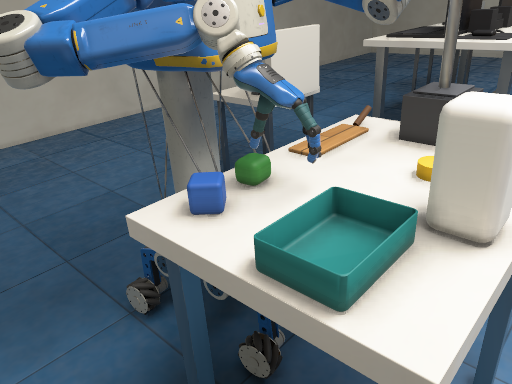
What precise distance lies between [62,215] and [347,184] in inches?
72.44

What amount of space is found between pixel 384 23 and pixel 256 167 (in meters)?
0.57

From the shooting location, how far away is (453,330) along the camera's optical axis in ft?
1.32

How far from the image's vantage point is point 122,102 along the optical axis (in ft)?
12.83

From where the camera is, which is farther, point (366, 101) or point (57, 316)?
point (366, 101)

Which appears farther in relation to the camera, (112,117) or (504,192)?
(112,117)

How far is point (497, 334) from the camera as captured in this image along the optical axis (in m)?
0.99

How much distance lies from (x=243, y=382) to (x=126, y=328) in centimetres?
45.8

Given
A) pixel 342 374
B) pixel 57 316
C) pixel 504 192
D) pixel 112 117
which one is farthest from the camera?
pixel 112 117

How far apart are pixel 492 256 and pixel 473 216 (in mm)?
53

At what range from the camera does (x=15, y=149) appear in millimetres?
3215

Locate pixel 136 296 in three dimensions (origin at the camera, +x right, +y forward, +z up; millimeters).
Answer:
(-404, 1386, -353)

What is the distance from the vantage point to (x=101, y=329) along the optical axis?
4.471 ft

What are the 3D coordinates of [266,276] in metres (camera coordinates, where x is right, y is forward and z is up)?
(0.013, 0.497, -0.102)

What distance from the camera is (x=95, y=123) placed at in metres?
3.77

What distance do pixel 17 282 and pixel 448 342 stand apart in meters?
1.69

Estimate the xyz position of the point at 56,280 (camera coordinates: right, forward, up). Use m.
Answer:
(-0.791, 1.624, -0.351)

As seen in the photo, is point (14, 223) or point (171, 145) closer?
point (171, 145)

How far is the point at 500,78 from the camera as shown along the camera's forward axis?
6.392 feet

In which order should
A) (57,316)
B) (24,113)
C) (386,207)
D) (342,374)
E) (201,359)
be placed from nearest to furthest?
1. (386,207)
2. (201,359)
3. (342,374)
4. (57,316)
5. (24,113)

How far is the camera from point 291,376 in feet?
3.78

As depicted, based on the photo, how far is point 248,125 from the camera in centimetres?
344.7

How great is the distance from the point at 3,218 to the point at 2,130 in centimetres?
141.4
